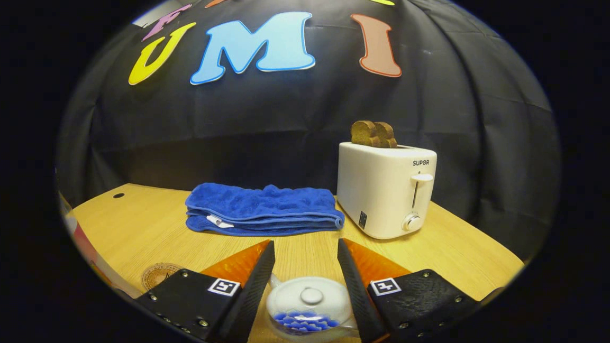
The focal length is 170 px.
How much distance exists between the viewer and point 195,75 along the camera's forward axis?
0.33m

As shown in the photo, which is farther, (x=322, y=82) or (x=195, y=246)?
(x=322, y=82)

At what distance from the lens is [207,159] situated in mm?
403

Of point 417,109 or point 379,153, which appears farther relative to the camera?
point 417,109

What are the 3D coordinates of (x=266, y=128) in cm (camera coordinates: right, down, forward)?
(-9.4, -11.9, 39.0)

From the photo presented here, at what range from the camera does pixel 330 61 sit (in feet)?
1.18

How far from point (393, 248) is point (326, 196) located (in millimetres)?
206

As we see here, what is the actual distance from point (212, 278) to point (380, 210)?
0.759 ft

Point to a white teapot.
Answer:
[308, 312]

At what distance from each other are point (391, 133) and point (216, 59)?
49.5 centimetres

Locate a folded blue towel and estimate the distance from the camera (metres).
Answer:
[264,210], 0.300 metres

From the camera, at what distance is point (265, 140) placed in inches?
15.71

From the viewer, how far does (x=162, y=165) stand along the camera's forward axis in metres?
0.40

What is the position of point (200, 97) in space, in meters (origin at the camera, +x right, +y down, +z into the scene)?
(-0.282, -0.224, 0.350)

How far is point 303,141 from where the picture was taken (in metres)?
0.41

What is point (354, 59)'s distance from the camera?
0.36 metres

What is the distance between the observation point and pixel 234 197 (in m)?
0.35

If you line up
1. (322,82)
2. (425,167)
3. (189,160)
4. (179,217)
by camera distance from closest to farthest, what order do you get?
(425,167) < (179,217) < (322,82) < (189,160)

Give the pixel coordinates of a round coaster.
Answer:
(158,275)

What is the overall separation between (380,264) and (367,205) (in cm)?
16.7

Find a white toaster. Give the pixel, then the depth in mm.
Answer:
(384, 190), 219 mm
